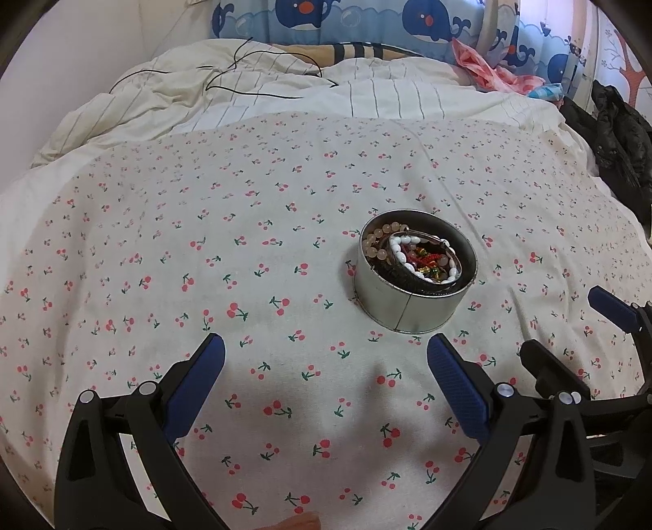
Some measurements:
* **the round silver tin at pixel <411, 303> camera range:** 0.16 metres
* **cherry-print bedspread pixel:** <244, 245>
* **3D distance between the spot at <393, 367> and the rumpled striped duvet at pixel <285, 93>:** 0.62 metres
